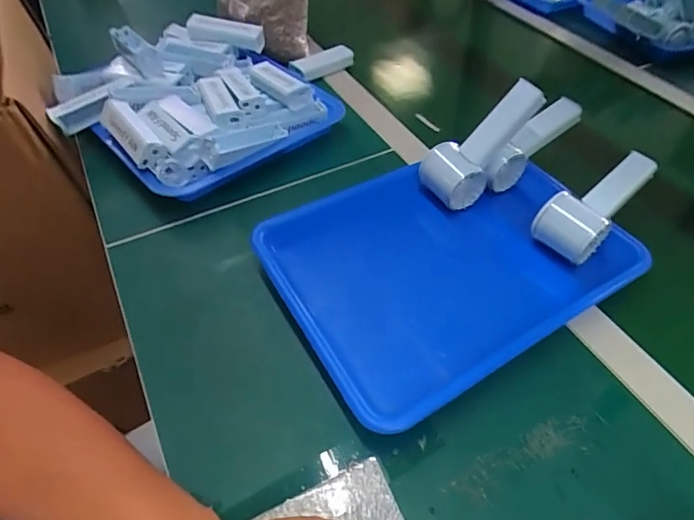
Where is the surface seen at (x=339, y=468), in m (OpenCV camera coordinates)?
(-0.005, 0.155, 0.345)

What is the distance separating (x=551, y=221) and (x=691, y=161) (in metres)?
0.61

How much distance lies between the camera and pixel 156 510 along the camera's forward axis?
299 mm

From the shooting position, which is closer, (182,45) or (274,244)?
(274,244)

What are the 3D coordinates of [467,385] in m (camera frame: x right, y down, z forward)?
(0.094, 0.097, 0.351)

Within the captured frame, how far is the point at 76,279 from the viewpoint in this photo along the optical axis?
59.9 cm

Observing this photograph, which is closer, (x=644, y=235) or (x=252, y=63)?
(x=252, y=63)

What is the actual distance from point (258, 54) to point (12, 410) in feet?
1.78

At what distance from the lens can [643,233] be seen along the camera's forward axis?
0.96m

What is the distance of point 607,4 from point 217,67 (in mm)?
641

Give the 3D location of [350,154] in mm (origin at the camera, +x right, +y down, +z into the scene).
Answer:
(5, -130, 576)

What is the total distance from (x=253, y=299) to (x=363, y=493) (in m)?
0.21

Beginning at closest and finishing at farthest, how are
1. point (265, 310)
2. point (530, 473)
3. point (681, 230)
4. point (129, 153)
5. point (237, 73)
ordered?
point (530, 473) → point (265, 310) → point (129, 153) → point (237, 73) → point (681, 230)

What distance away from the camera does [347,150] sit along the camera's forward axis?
1.912 feet

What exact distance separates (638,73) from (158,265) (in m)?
0.86

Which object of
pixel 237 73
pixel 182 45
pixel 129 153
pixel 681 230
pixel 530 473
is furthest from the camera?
pixel 681 230

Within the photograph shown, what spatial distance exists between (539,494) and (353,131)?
450 millimetres

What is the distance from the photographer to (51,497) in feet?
1.07

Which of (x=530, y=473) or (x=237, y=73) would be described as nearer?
(x=530, y=473)

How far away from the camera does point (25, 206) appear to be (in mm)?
559

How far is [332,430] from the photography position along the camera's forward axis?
36.7 centimetres

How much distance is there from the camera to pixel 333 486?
336 mm

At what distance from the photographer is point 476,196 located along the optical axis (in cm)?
50.5
